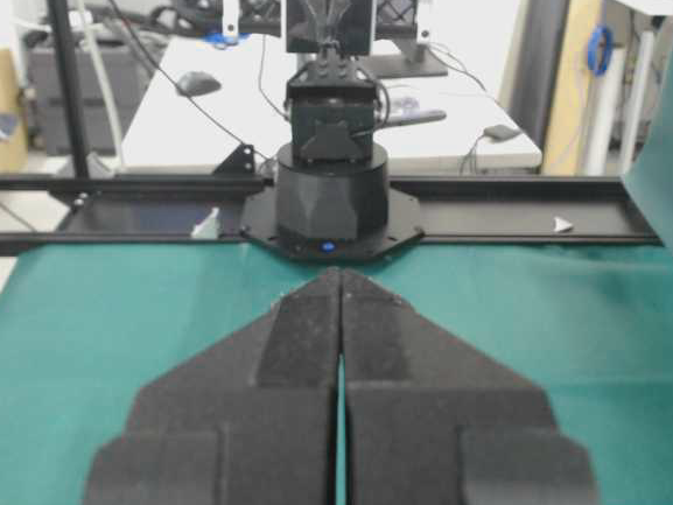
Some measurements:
Depth comparison between pixel <558, 418> and pixel <95, 194>: which is farther? -> Comparing pixel <558, 418> with pixel <95, 194>, the object at greater depth is pixel <95, 194>.
what depth is pixel <400, 96> at -> From the viewpoint of this photo, pixel <400, 96> is 136.3cm away.
Estimate how far from the lens pixel <330, 304> is. -> The image puts pixel <330, 304> at a depth of 13.0cm.
Which is at less depth: pixel <667, 446> or pixel <565, 299>? -> In the depth comparison of pixel <667, 446> and pixel <565, 299>, the closer one is pixel <667, 446>.
Distance from pixel <330, 304> to pixel <565, 299>? -> Measured in 3D, the distance from pixel <565, 299> to pixel <330, 304> is 64.9cm.
Report the depth value at pixel <397, 56>. -> Relative to the camera, pixel <397, 56> sits at a depth of 159.1cm.
How far is it from pixel <558, 418> over to pixel <667, 446>? -> The segment joining pixel <558, 418> and pixel <667, 446> has a length of 7.9cm.
Measure how far pixel <397, 56> and pixel <400, 96> are from each other. -> The estimated distance from pixel <400, 96> to pixel <397, 56> is 26.3cm.
